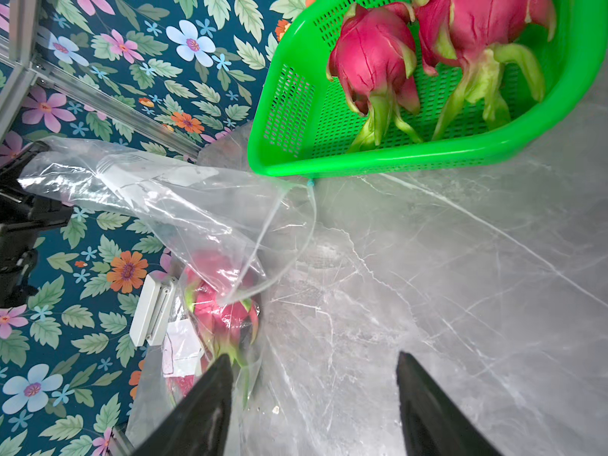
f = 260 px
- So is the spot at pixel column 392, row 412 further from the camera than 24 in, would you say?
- no
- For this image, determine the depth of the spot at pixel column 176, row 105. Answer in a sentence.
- The depth is 25.5 in.
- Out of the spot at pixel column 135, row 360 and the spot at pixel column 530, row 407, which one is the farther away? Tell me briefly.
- The spot at pixel column 135, row 360.
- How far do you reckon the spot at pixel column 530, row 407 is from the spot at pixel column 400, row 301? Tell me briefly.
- Around 4.8 in, point to point.
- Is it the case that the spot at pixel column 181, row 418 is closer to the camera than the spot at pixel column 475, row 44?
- yes
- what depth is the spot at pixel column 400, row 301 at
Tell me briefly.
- Somewhere near 11.2 in.
